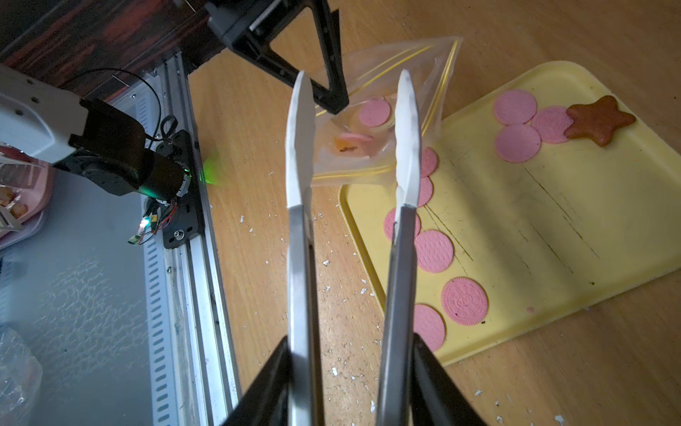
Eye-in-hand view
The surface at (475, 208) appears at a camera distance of 264mm.
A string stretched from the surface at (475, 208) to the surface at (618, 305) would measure 137mm.
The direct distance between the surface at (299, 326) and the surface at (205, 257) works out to 343mm.
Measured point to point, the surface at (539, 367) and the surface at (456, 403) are 226mm apart.
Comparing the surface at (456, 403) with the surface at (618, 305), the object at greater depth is the surface at (618, 305).
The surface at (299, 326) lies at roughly 78mm from the camera.
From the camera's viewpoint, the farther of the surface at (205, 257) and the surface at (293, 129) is the surface at (205, 257).
